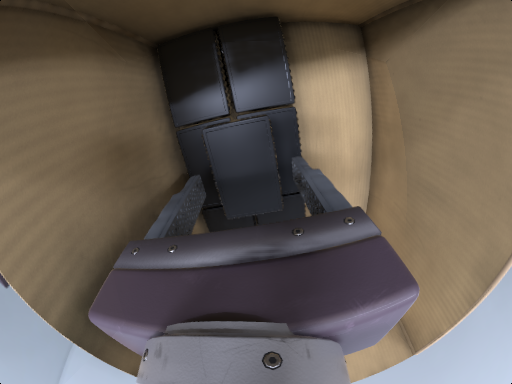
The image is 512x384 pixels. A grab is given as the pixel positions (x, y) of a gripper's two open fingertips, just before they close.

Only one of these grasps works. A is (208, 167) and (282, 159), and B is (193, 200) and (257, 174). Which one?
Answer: A

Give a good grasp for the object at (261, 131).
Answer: [[208, 172], [284, 158]]

